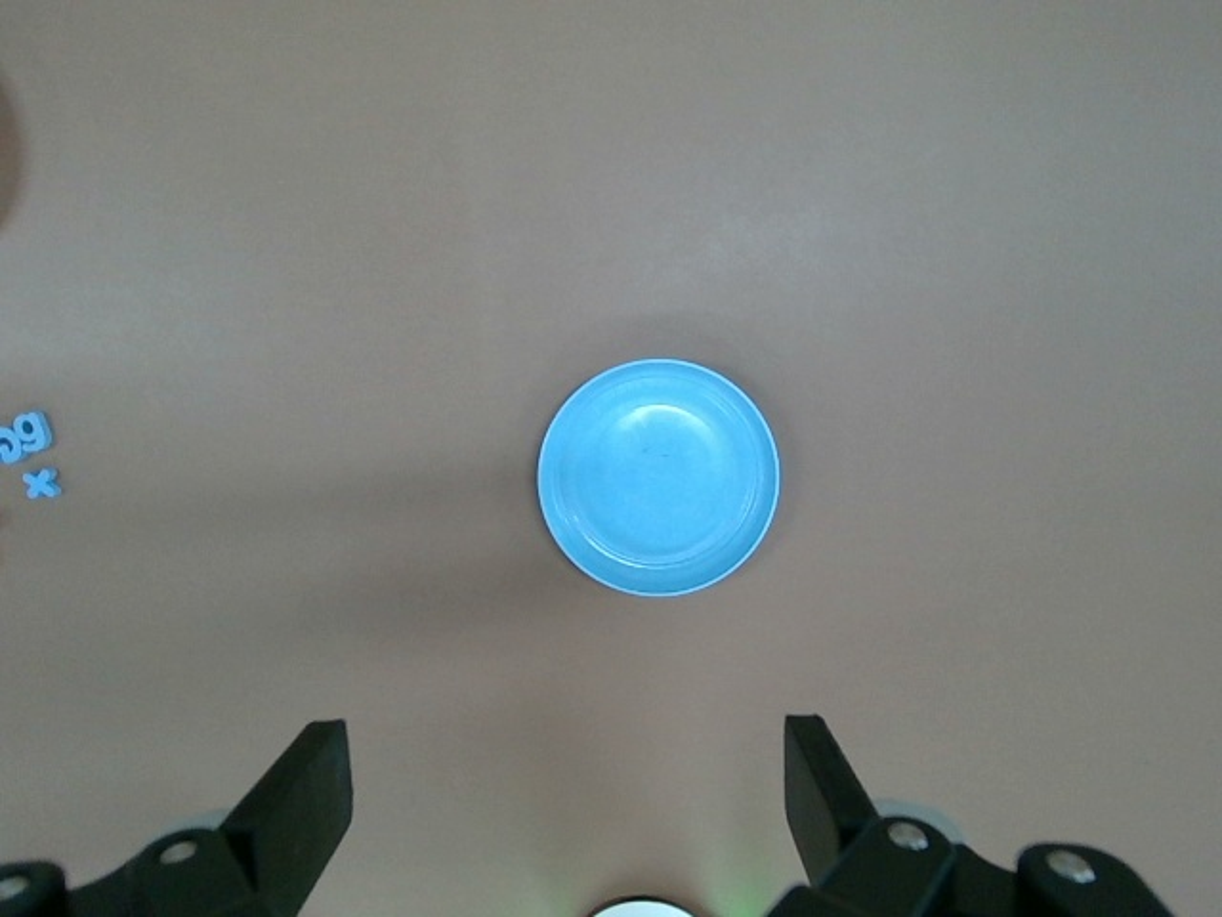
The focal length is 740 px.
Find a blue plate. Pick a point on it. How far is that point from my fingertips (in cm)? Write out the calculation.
Where the fingertips would meet: at (566, 730), depth: about 16.4 cm
Blue plate: at (659, 467), depth: about 62.0 cm
Forward = object depth - fingertip depth = 62.0 - 16.4 = 45.6 cm
Right of the fingertips: about 4.8 cm
Down from the fingertips: about -5.5 cm
Distance = sqrt(forward^2 + right^2 + down^2) = sqrt(45.6^2 + 4.8^2 + (-5.5)^2) = 46.2 cm
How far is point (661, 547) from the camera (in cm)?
63.1
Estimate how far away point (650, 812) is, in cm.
67.9
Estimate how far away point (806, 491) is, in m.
0.625
